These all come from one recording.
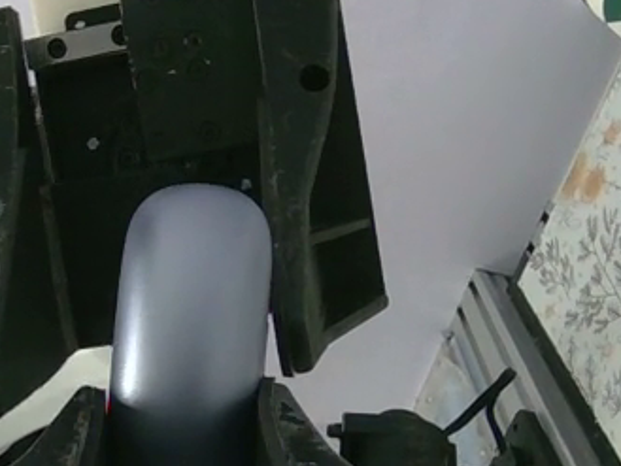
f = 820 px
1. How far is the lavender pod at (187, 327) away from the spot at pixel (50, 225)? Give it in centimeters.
10cm
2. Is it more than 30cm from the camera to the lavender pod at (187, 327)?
no
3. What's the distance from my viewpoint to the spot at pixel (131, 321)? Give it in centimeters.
13cm
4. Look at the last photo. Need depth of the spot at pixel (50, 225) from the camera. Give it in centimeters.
21cm
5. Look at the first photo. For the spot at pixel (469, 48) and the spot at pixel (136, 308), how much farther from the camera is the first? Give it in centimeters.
60cm
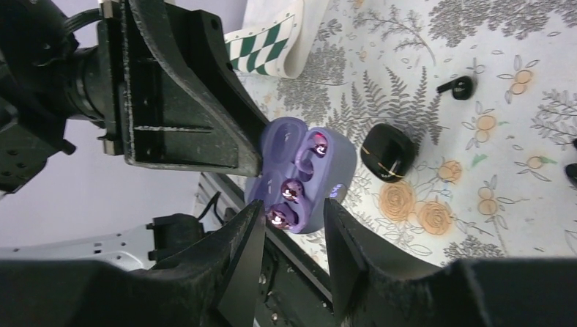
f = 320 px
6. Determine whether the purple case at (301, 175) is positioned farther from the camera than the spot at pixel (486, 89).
no
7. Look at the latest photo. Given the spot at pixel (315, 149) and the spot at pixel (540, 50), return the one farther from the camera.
the spot at pixel (540, 50)
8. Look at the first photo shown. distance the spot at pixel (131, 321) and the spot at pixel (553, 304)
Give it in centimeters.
55cm
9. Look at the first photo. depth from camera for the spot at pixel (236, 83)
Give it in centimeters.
23cm
